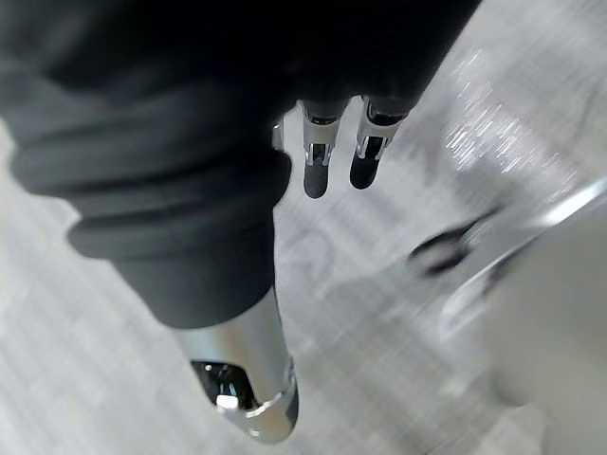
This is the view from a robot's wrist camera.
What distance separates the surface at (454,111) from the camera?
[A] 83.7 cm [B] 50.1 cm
B
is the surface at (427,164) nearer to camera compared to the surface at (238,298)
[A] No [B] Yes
A
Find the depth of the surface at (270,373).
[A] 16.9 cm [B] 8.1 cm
B
